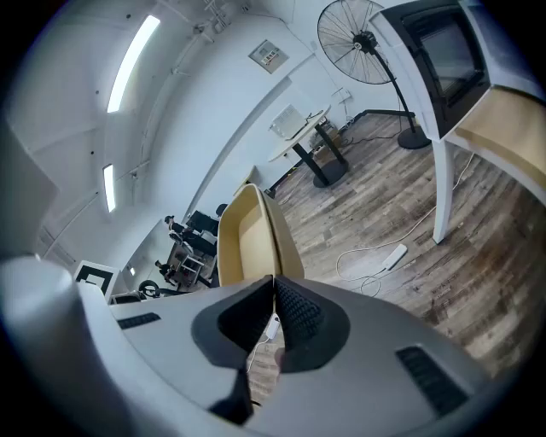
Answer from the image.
Work out how far the spot at pixel (165, 161) is from the spot at pixel (344, 121). Use meters. -> approx. 4.47 m
checking depth order, the spot at pixel (165, 161) or the spot at pixel (324, 145) nearer the camera? -> the spot at pixel (324, 145)
So how far away from us is the spot at pixel (372, 119) in this picture? Use meters. -> approx. 1.61 m
How far is the spot at pixel (324, 145) located from the spot at pixel (333, 245)? Use meters. -> approx. 1.96 m
Which is more close to camera, the spot at pixel (182, 140) or the spot at pixel (333, 245)? -> the spot at pixel (333, 245)
how far away is the spot at pixel (344, 121) from the camera in this shot
Use meters. -> approx. 2.08 m
Find the distance between the spot at pixel (347, 130) and the camera. Use meters. -> approx. 2.04 m
